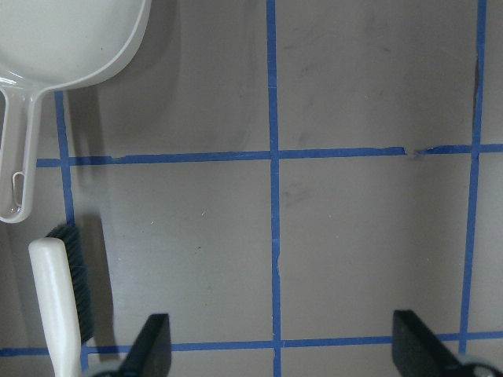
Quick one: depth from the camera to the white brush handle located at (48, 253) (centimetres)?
38.6 cm.

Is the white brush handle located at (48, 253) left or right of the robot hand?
Left.

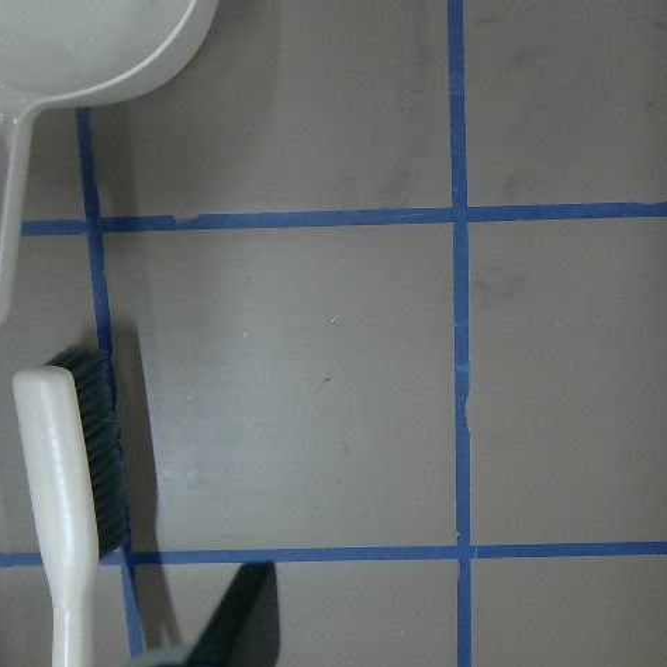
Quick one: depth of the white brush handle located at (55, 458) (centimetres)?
39.7 cm.

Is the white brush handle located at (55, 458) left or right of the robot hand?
Left.

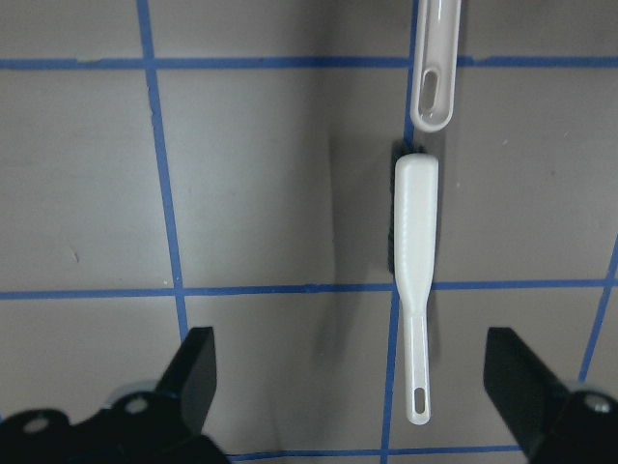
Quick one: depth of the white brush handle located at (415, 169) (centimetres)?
39.8 cm.

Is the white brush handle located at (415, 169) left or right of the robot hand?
Right.

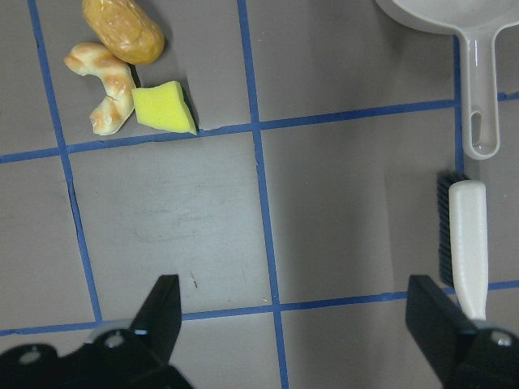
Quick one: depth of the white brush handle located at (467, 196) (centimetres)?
41.2 cm.

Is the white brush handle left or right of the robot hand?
Right.

